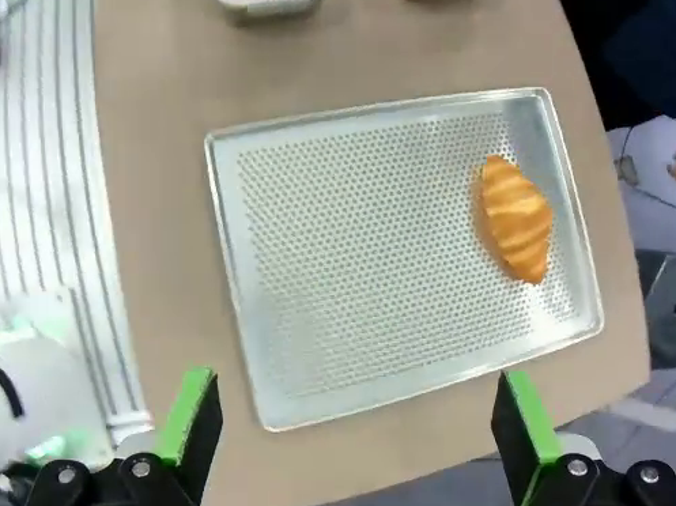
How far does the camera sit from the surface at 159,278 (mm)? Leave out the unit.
470

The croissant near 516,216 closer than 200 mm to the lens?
No.

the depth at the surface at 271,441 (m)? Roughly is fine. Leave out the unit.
0.48

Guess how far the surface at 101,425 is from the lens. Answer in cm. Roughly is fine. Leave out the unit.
56

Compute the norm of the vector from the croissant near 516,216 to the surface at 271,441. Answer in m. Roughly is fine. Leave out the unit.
0.34

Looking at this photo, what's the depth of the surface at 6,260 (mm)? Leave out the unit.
568

